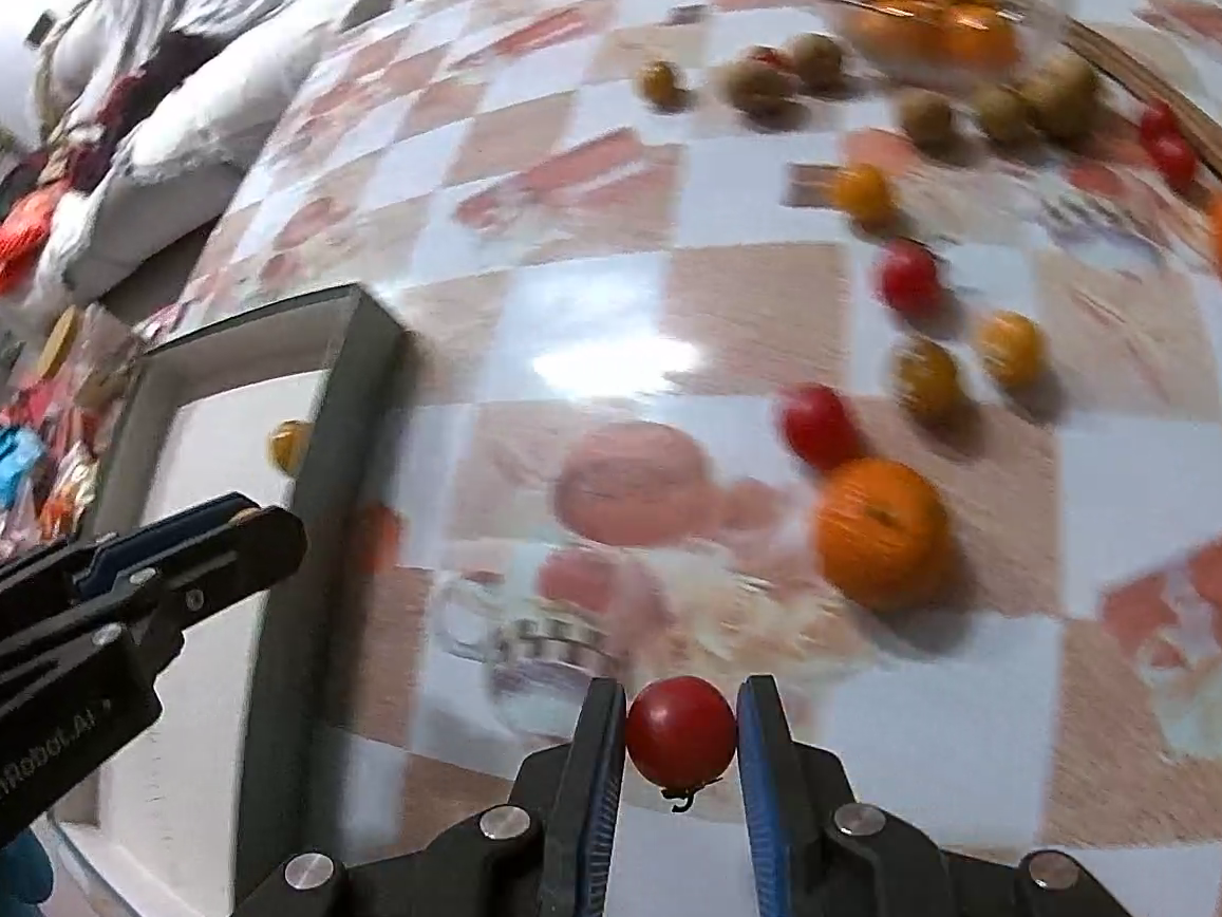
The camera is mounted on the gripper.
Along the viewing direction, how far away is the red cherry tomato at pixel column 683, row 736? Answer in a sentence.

The red cherry tomato at pixel column 683, row 736 sits about 0.109 m away.

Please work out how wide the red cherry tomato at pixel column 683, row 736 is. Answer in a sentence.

I'd estimate 0.021 m.

